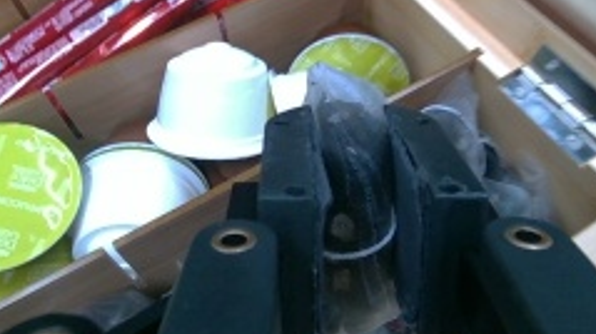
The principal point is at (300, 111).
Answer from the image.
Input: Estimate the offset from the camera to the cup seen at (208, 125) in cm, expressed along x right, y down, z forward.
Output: (-3.3, 0.5, 19.1)
